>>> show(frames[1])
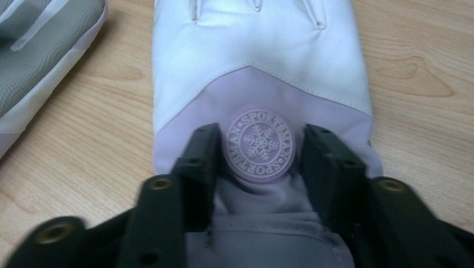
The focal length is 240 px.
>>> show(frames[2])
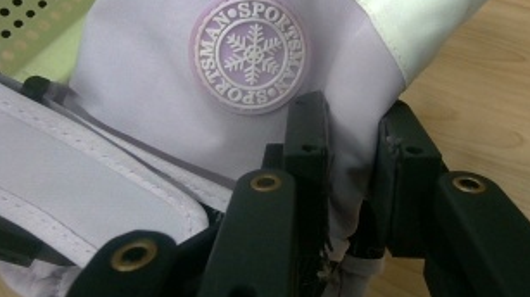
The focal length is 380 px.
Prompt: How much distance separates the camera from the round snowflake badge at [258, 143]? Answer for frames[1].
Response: 0.089 m

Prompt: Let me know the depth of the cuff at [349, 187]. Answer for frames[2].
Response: 0.095 m

